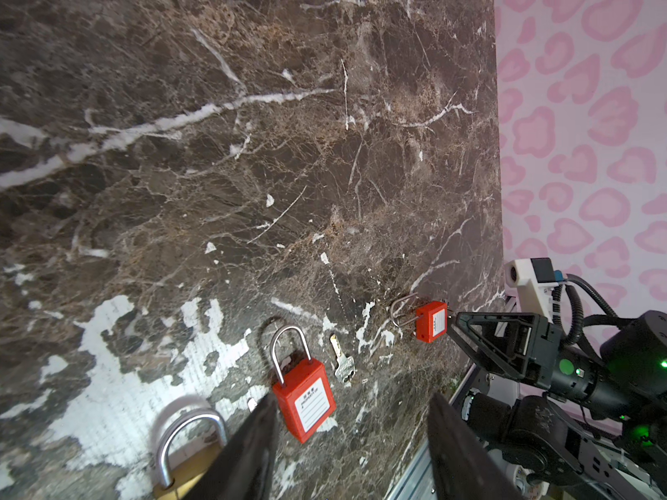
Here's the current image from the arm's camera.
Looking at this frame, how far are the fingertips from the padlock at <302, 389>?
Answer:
Around 135 mm
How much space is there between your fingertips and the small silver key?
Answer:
Around 190 mm
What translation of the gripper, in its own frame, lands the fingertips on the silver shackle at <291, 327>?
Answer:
44 mm to the left, 58 mm down, 106 mm forward
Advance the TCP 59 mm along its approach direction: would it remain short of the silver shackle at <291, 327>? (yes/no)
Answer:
Yes
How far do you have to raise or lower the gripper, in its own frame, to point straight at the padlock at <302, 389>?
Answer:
98 mm down
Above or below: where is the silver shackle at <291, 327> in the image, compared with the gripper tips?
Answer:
Above
